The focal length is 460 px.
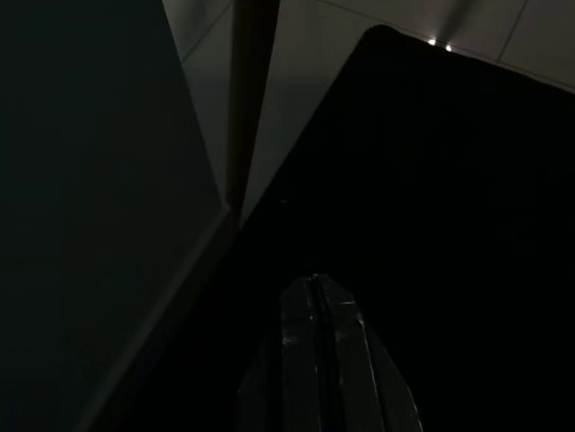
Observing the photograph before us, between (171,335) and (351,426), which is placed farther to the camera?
(171,335)

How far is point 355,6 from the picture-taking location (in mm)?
1059

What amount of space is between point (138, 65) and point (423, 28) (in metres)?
0.785

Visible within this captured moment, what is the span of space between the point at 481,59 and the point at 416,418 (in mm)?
1038

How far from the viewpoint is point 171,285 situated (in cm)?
67.3

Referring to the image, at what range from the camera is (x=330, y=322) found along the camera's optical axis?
0.269ft

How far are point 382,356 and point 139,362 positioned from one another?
65.0cm

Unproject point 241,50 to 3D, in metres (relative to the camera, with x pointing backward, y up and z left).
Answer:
(-0.536, 0.188, 0.053)

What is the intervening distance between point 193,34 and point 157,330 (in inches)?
26.79

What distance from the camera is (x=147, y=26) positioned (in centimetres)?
40.0

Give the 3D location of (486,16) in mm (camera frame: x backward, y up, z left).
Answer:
(-1029, 432, -431)

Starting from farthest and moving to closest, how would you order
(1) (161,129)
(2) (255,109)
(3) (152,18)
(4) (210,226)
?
1. (4) (210,226)
2. (2) (255,109)
3. (1) (161,129)
4. (3) (152,18)

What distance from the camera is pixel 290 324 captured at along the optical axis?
0.083 meters

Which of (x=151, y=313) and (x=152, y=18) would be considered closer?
(x=152, y=18)

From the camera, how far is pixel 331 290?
9.1cm

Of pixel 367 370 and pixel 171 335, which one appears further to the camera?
pixel 171 335

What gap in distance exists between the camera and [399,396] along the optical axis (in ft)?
0.248

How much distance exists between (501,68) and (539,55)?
0.293 ft

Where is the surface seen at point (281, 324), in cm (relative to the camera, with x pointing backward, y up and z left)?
(-8.4, -2.0, 0.1)

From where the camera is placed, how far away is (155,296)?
64.8cm

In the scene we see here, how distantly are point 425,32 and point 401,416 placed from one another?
1067 millimetres

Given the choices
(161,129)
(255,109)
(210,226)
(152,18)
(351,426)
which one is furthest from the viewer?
(210,226)

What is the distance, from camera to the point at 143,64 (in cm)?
41.9
